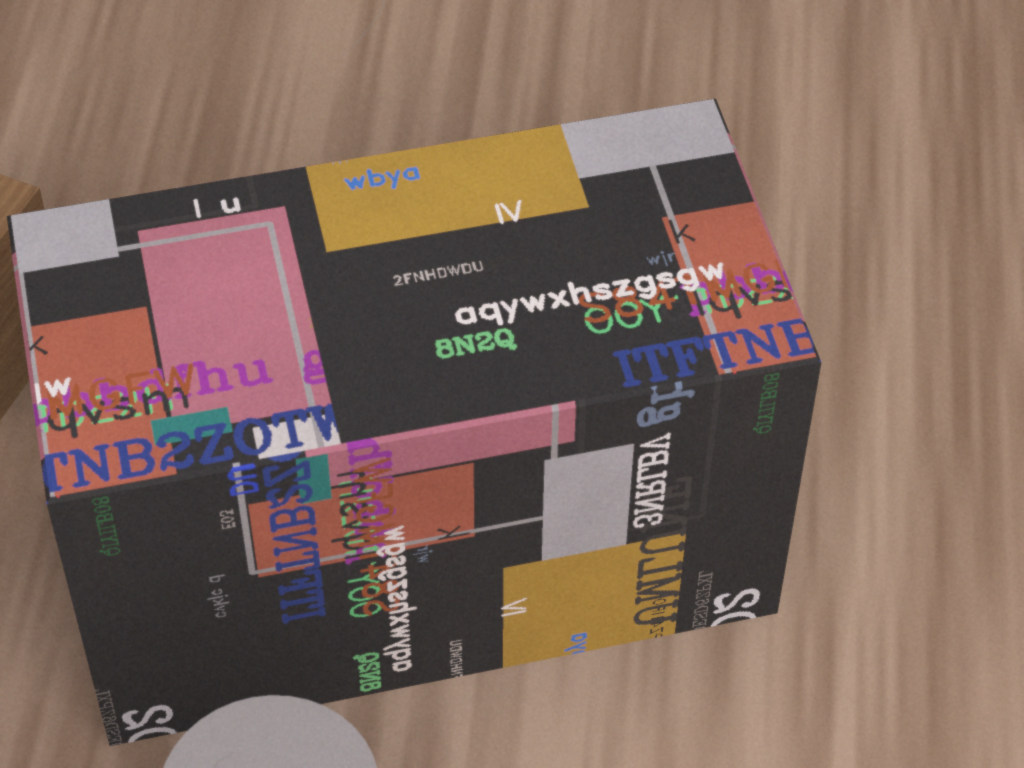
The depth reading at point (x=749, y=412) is 40.7 cm.
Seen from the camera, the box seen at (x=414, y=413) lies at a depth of 39.2 cm.
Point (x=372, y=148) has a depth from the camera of 53.9 cm.
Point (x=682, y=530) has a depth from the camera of 43.1 cm.
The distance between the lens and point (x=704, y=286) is 40.9 cm.
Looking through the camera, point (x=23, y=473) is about 48.3 cm away.
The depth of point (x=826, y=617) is 46.3 cm.
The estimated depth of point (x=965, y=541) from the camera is 47.4 cm.
